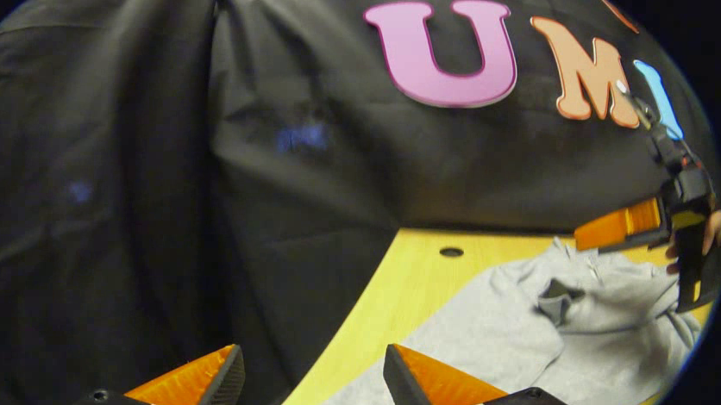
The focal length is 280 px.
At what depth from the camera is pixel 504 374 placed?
0.726 feet

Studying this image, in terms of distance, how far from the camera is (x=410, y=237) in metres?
0.679

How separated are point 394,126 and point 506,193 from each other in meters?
0.309

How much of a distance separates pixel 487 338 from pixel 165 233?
556mm

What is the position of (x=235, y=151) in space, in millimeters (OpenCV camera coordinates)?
(-285, -144, 590)

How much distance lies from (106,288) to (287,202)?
1.473 feet

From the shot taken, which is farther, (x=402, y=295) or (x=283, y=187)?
(x=283, y=187)

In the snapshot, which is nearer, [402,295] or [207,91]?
[402,295]

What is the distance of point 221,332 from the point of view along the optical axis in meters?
0.533

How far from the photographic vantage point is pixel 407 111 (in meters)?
0.577

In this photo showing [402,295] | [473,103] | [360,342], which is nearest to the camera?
[360,342]

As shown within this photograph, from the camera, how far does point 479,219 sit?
0.627 m

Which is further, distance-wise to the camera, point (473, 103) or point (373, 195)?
point (373, 195)

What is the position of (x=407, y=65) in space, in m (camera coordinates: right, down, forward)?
(0.116, -0.346, 0.538)

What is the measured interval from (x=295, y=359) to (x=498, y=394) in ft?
2.833

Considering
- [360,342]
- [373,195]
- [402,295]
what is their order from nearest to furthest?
1. [360,342]
2. [402,295]
3. [373,195]

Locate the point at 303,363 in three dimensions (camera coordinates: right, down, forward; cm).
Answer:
(-16.8, 59.1, 74.0)

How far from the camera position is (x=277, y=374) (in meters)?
0.706

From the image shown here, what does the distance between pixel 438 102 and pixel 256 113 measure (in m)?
0.411

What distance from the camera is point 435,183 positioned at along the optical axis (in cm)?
62.3

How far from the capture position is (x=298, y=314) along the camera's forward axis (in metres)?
0.702

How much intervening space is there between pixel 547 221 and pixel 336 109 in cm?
58.5

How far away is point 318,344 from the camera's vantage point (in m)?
0.728
